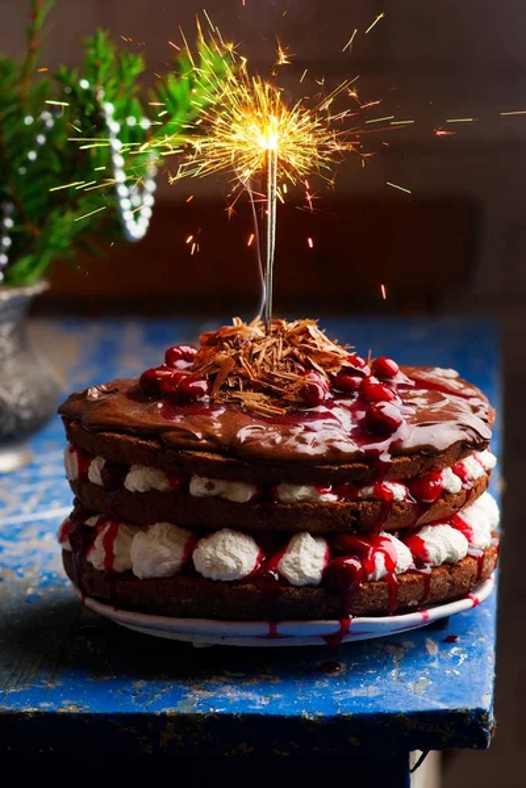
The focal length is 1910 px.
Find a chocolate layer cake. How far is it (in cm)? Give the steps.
Pixel: (280, 481)
Endpoints: (71, 485), (485, 481)
Span in pixels = √((485 - 71)² + (485 - 481)²) = 414 px
Actual span ≈ 21.1 cm
Distance = focal length · actual span / span in pixels = 1910 · 21.1 / 414 = 97.3 cm
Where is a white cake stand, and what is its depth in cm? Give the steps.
Pixel: (284, 627)
Endpoints: (87, 607), (489, 591)
Span in pixels = √((489 - 87)² + (607 - 591)²) = 402 px
Actual span ≈ 20.4 cm
Distance = focal length · actual span / span in pixels = 1910 · 20.4 / 402 = 96.9 cm
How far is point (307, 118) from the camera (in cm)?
106.5
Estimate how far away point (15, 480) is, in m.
1.368
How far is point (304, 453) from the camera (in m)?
0.942
